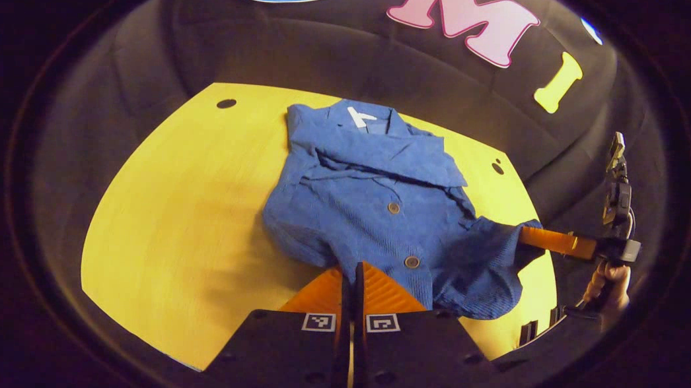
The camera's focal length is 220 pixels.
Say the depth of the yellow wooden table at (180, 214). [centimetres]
Approx. 26.3 cm.
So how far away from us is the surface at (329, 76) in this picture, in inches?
Approx. 19.9 in.
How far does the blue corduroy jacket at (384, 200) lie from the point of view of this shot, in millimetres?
Approx. 347 mm.
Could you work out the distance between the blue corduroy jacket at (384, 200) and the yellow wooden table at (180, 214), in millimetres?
Approx. 343 mm.
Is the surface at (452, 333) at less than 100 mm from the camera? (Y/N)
Y.
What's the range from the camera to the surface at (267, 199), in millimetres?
Approx. 319 mm.
